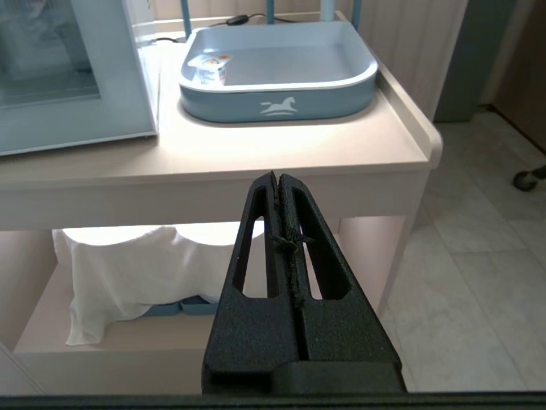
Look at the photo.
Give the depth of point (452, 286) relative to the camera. Approximately 1.439 m.
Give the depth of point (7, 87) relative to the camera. Approximately 0.461 m.
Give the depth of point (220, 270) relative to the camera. Approximately 0.762 m.
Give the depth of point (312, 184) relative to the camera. Approximately 0.521 m.
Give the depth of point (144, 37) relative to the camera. Approximately 0.552 m.
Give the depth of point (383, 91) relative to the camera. Approximately 0.659 m.
